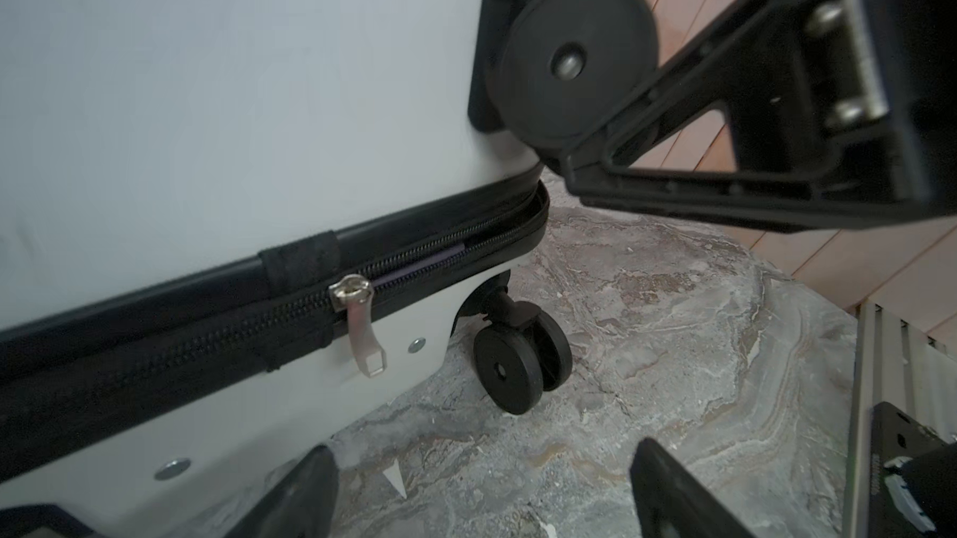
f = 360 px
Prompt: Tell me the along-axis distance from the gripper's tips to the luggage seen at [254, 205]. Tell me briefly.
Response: Around 3.6 cm to go.

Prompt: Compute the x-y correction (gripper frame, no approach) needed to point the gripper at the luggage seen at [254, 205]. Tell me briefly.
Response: Go 6.4 cm left and 5.4 cm up.

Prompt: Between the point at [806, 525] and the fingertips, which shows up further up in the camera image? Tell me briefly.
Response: In the camera image, the fingertips appear further up.

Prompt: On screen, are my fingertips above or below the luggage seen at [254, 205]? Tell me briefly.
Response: In the photo, the fingertips are below the luggage seen at [254, 205].

